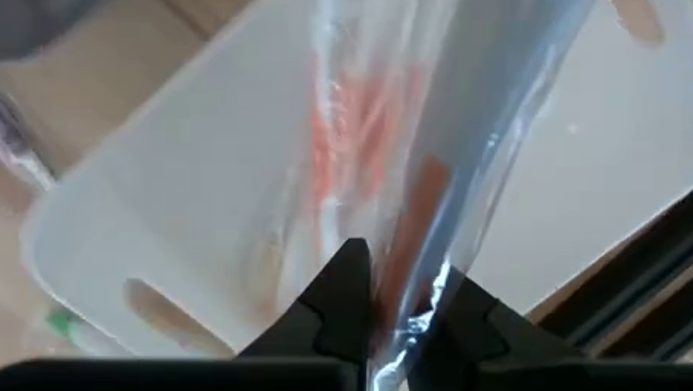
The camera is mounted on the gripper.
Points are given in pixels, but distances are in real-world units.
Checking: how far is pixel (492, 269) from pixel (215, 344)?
Pixel (215, 344) lies at a distance from pixel (492, 269) of about 15.0 centimeters.
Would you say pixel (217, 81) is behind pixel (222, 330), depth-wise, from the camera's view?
no
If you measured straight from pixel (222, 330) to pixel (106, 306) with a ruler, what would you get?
In the real scene, pixel (222, 330) and pixel (106, 306) are separated by 5.7 centimeters, point to point.
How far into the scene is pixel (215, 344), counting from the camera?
Pixel (215, 344) has a depth from the camera of 25.4 centimeters.
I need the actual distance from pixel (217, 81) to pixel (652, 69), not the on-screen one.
Measured point to point, pixel (217, 81) and pixel (652, 69) are 20.6 centimeters apart.
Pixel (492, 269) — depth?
The camera sees pixel (492, 269) at a depth of 26.9 centimeters.
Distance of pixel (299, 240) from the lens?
Pixel (299, 240) has a depth from the camera of 23.4 centimeters.
